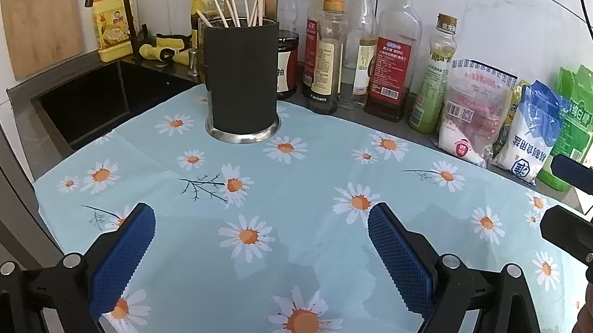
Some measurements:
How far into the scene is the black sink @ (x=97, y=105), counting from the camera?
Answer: 72.9 cm.
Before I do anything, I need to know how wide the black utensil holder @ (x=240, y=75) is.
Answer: 9.9 cm.
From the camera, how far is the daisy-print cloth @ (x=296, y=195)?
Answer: 29.5 cm.
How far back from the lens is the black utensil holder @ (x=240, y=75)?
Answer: 33.3 cm.
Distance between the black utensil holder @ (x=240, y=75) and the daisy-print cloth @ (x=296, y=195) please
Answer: 16.4 cm.
